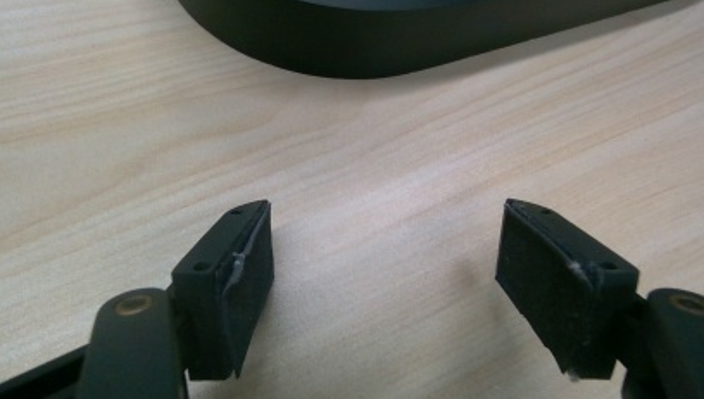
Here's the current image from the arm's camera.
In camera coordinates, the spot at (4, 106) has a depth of 12 centimeters.
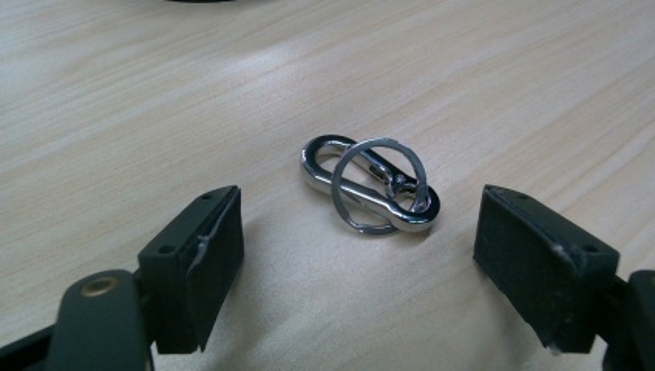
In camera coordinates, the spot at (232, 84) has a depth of 14 centimeters.
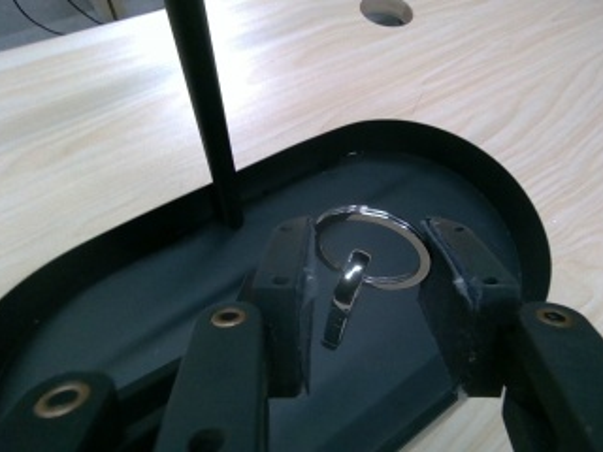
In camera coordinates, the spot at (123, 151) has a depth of 27 centimeters.
